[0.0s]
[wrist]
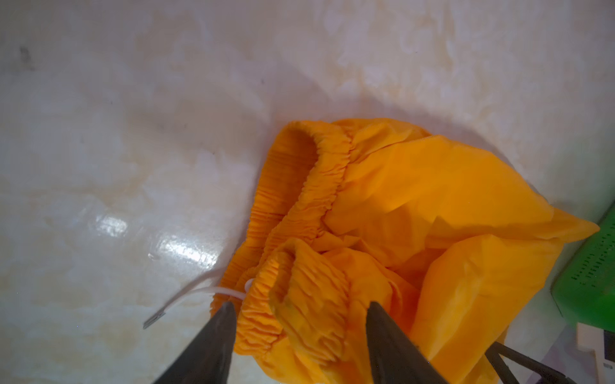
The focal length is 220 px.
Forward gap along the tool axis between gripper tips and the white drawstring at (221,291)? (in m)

0.059 meters

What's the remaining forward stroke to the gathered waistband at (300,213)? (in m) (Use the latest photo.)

0.066 meters

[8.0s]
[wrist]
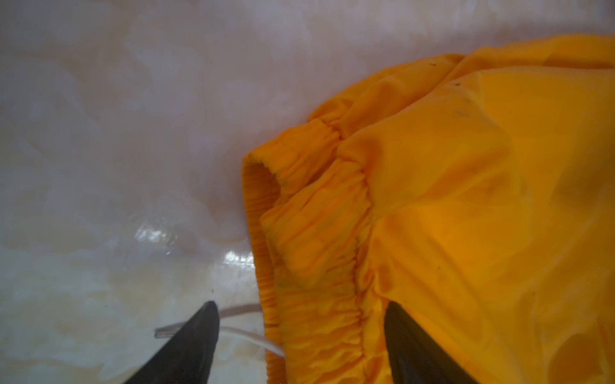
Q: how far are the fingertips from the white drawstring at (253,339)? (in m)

0.063 meters

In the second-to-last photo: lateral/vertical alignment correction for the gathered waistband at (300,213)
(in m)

0.001 meters to the right, then 0.008 meters up

